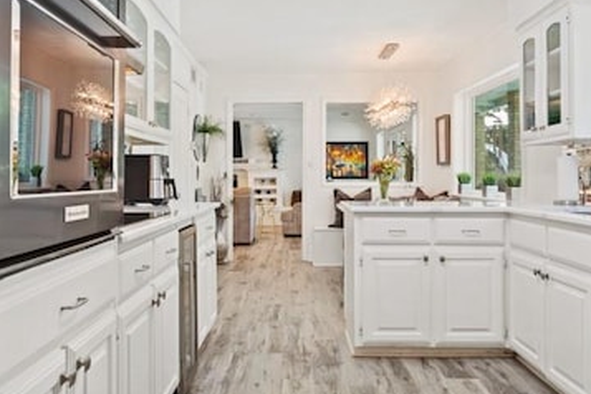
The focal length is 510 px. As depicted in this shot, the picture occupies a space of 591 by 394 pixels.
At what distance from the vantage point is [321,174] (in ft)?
22.5

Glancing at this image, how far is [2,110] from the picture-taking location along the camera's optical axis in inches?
34.4

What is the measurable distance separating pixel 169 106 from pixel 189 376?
1829mm

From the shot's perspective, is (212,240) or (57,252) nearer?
(57,252)

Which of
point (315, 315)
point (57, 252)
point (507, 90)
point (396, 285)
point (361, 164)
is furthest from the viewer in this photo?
point (361, 164)

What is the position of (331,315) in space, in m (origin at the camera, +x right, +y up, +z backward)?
(0.29, -0.95, -4.15)

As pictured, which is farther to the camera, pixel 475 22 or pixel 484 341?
pixel 475 22

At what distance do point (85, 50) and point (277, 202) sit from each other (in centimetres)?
1069

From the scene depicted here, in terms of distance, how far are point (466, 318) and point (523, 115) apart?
5.01ft

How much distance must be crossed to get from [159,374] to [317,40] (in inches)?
159

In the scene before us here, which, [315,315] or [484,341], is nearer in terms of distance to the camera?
[484,341]

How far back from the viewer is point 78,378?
3.99 ft

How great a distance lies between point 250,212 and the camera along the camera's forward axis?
8.52 meters

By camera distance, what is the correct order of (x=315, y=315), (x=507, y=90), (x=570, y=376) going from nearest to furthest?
(x=570, y=376) → (x=315, y=315) → (x=507, y=90)

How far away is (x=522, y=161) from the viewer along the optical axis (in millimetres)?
4197

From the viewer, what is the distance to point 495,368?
3.02 meters

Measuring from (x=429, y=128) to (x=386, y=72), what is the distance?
98 centimetres

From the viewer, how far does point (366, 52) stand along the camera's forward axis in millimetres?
5795

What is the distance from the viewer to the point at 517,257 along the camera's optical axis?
299 cm

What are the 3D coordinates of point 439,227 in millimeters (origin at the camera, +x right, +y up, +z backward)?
(867, -180, -3126)

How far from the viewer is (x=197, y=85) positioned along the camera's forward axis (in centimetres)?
606

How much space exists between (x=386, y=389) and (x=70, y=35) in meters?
2.29

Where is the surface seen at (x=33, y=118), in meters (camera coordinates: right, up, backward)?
(-0.54, 0.16, -1.01)
